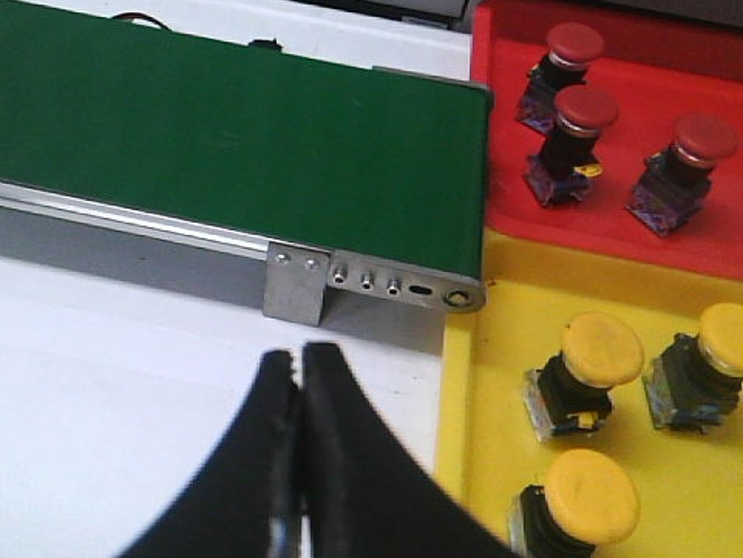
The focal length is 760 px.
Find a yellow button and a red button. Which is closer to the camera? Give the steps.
Yellow button: pixel (592, 498), depth ≈ 30.9 cm
Red button: pixel (573, 42), depth ≈ 50.5 cm
Comparison: 30.9 < 50.5
Closer to the camera: yellow button
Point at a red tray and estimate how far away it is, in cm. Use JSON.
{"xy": [663, 68], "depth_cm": 61.4}
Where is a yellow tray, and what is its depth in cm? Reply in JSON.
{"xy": [715, 490], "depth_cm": 39.3}
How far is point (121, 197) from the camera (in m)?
0.402
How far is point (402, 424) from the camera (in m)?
0.407
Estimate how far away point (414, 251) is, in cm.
39.4
